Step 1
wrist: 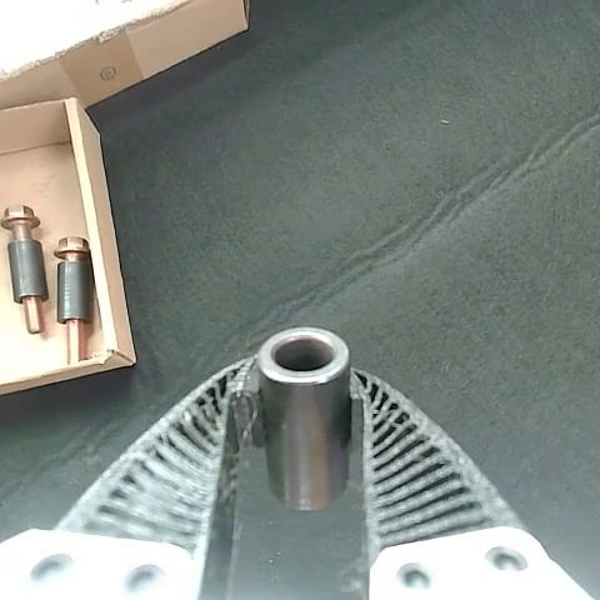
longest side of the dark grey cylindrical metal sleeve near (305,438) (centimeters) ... 4.2
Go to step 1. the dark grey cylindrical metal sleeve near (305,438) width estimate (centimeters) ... 1.8
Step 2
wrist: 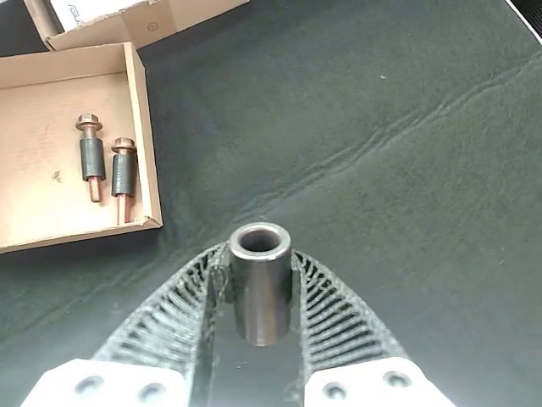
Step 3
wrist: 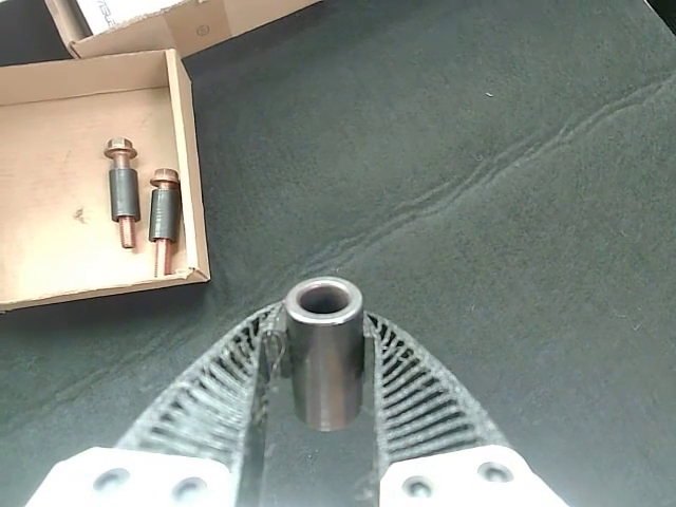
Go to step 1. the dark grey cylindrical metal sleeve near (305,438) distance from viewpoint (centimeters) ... 11.9
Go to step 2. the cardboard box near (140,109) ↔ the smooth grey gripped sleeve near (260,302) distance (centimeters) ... 23.7
